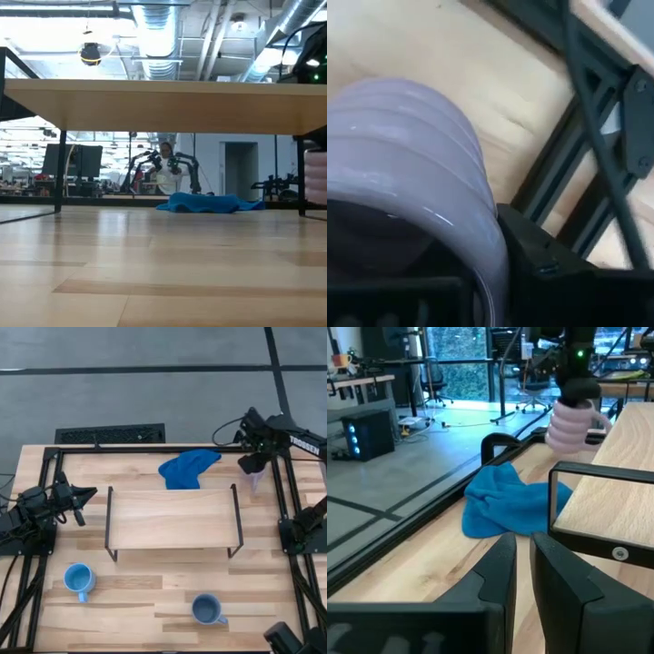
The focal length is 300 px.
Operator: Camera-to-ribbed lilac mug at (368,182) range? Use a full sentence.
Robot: The range from the camera to the ribbed lilac mug at (368,182) is 5.7 cm.
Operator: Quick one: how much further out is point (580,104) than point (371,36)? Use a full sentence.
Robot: Seen from the camera, point (580,104) lies further off than point (371,36) by about 5.7 cm.
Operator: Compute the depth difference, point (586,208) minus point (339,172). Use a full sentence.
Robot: Seen from the camera, point (586,208) lies further off than point (339,172) by about 19.4 cm.
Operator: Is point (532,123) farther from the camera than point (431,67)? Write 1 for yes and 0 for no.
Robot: 1
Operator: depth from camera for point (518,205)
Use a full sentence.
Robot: The depth at point (518,205) is 23.2 cm.
